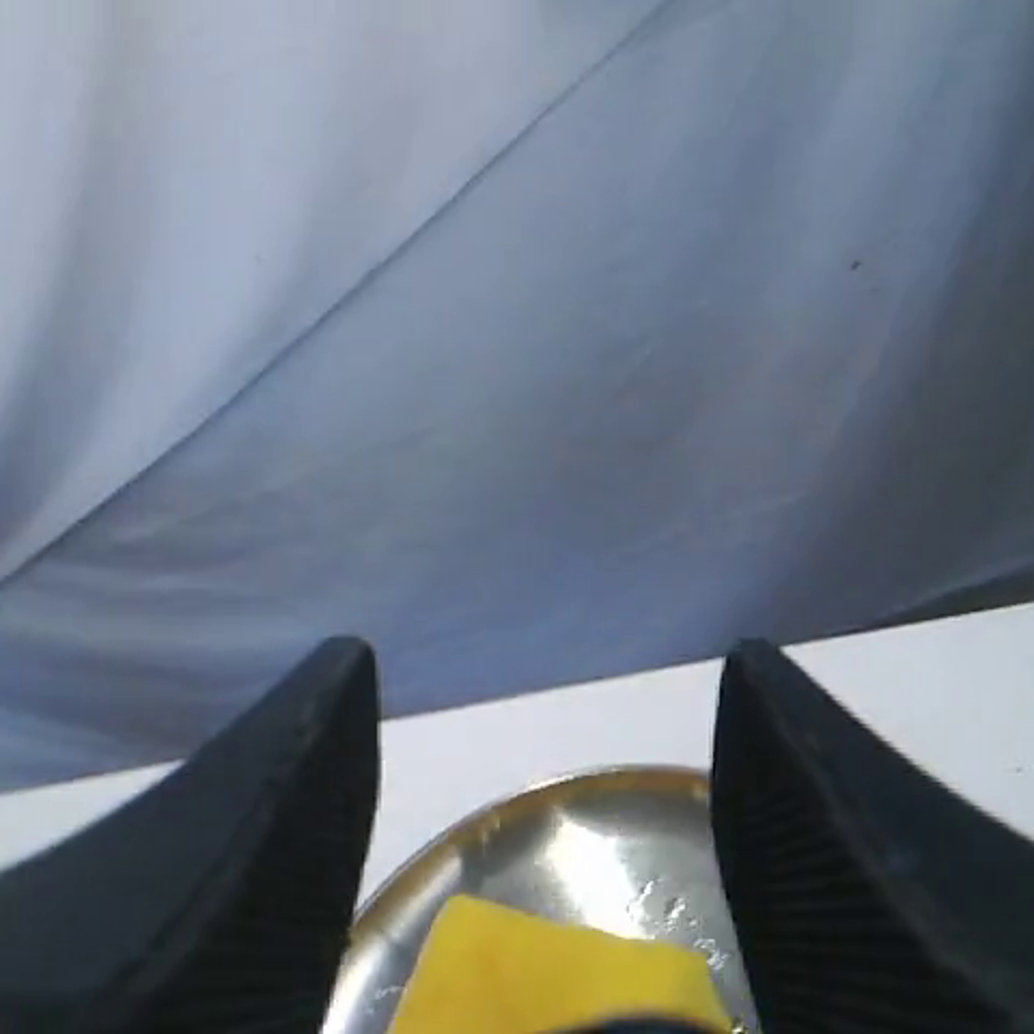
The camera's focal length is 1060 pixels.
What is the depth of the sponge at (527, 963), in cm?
37.5
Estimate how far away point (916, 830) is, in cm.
7.7
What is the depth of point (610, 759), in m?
0.507
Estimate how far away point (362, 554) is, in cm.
116.6
